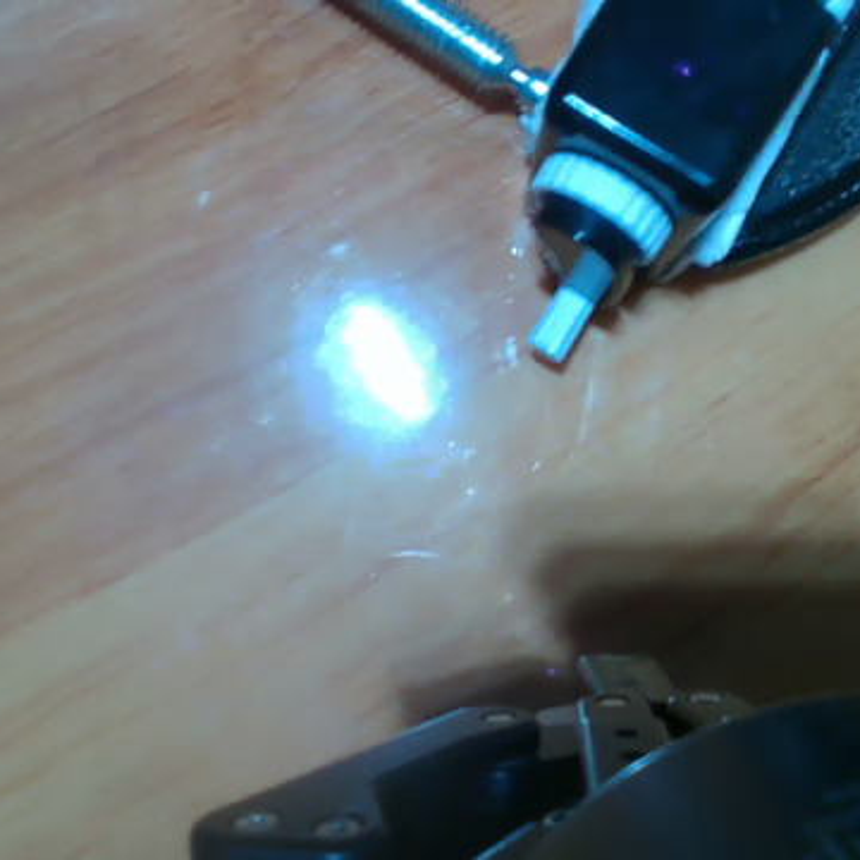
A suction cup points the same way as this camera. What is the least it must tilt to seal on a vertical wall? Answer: 88°.
